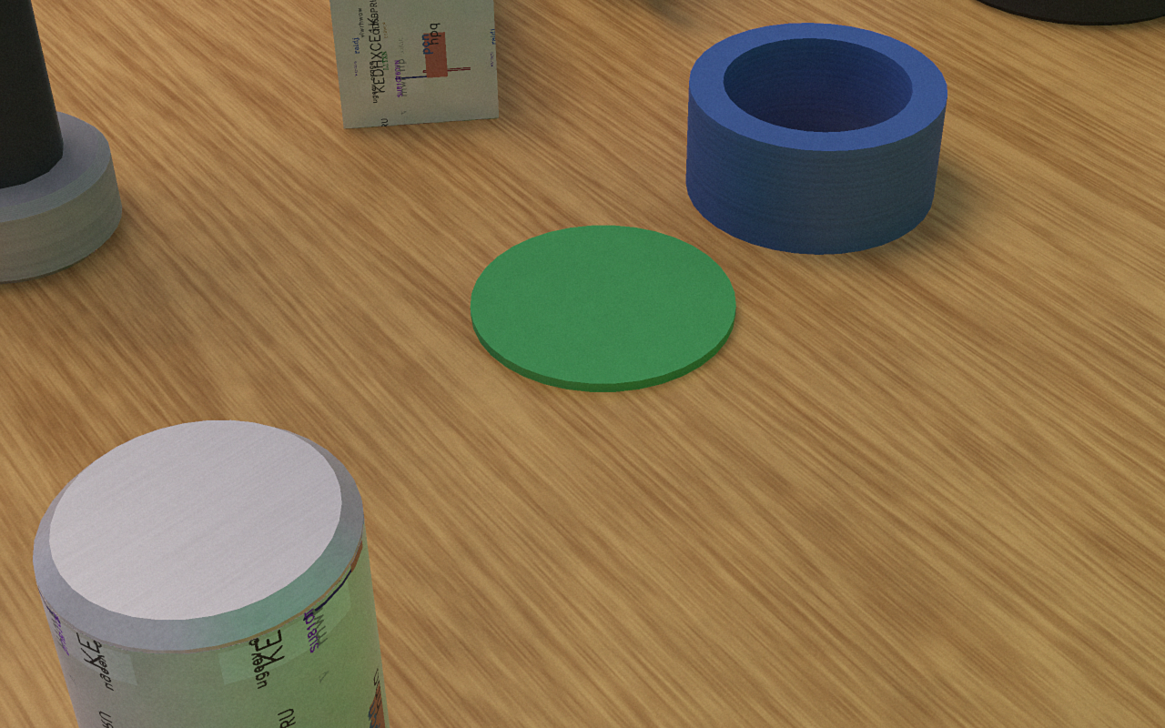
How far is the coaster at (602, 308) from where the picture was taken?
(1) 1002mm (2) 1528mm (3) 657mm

3

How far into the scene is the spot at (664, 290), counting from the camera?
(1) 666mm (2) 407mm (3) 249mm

1

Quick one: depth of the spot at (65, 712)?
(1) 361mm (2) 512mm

2

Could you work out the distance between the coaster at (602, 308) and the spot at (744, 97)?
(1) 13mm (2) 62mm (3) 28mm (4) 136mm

4

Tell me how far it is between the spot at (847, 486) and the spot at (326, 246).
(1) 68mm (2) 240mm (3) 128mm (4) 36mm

2

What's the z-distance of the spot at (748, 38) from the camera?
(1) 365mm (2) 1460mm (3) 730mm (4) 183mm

3

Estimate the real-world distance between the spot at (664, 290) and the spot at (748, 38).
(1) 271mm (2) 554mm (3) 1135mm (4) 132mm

4

